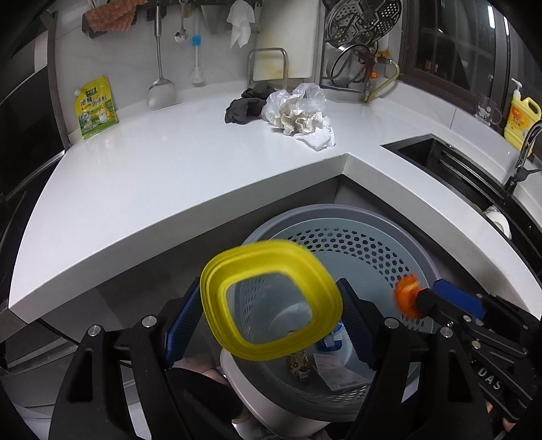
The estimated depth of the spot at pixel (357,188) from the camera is 0.304 m.
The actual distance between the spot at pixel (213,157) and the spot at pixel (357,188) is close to 0.217 m.
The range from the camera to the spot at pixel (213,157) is 0.241 m.
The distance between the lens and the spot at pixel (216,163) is 0.229 m.
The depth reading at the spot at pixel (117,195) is 0.186 m.
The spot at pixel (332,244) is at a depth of 0.322 m.
